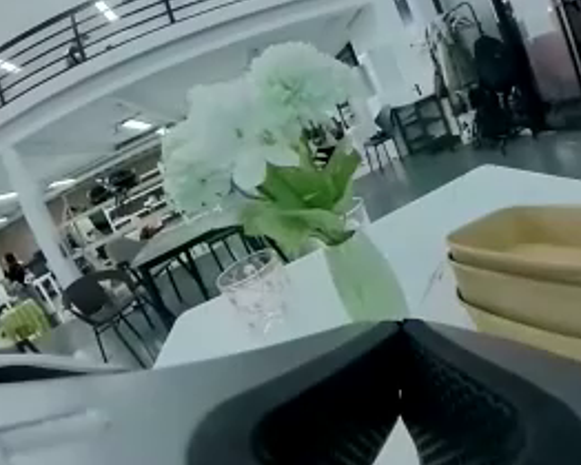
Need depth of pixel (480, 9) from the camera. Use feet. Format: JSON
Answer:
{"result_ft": 9}
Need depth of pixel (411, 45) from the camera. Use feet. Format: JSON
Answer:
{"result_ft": 12}
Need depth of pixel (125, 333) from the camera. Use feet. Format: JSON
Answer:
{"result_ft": 11}
